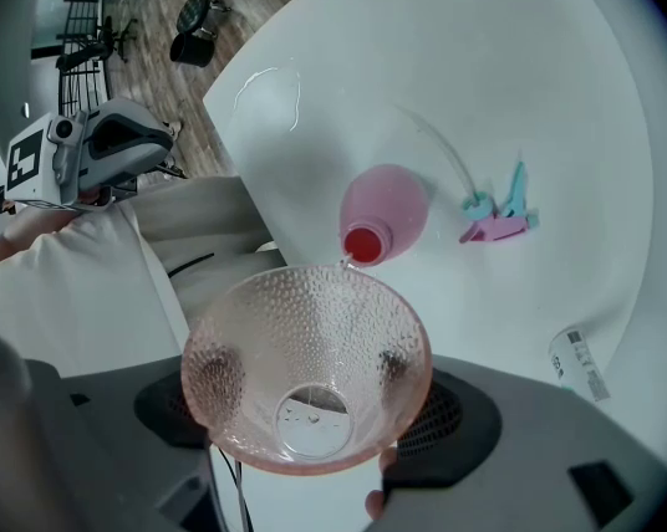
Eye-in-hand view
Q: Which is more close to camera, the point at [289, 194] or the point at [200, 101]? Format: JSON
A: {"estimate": "point at [289, 194]"}
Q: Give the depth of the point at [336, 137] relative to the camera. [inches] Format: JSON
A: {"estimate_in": 8.0}
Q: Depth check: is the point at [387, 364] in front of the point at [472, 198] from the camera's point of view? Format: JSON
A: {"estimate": true}
